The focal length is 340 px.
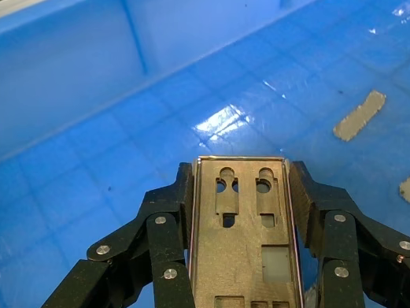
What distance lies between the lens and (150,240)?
0.350 feet

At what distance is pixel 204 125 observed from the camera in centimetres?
21.6

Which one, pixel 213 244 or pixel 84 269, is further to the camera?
pixel 213 244

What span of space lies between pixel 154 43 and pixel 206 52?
45 millimetres

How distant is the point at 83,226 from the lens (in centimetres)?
18.2

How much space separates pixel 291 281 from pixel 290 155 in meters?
0.083

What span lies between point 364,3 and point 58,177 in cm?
26.7

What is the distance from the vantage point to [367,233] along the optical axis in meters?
0.109

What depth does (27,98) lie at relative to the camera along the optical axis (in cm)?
19.8

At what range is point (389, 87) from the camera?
22.0 centimetres

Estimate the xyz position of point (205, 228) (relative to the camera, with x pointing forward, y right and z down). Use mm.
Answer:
(149, 0, 33)

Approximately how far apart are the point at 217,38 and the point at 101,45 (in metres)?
0.086

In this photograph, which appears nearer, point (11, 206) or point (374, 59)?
point (11, 206)

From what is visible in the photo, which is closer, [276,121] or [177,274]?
[177,274]

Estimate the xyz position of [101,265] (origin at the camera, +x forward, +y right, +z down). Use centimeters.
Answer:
(9.7, -2.9, 3.2)

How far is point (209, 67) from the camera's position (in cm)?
24.7

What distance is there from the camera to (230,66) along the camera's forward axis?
246 mm

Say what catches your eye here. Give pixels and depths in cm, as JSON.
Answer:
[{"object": "thin silver punched plate", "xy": [245, 247], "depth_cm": 14.2}]
